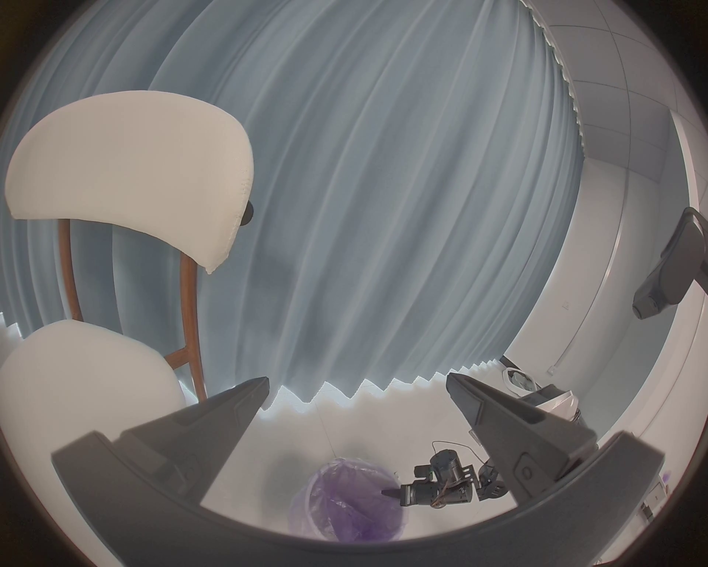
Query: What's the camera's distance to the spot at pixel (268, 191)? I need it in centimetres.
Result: 39.5 centimetres from the camera.
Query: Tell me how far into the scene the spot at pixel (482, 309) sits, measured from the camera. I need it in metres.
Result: Roughly 0.971 metres.
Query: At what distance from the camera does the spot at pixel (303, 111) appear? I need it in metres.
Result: Estimated at 0.333 metres.
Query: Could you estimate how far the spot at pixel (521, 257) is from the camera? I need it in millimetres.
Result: 912 millimetres, roughly.
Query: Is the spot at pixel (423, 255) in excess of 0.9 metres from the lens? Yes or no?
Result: No.
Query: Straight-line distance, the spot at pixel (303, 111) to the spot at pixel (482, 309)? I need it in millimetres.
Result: Roughly 1190 millimetres in a straight line.
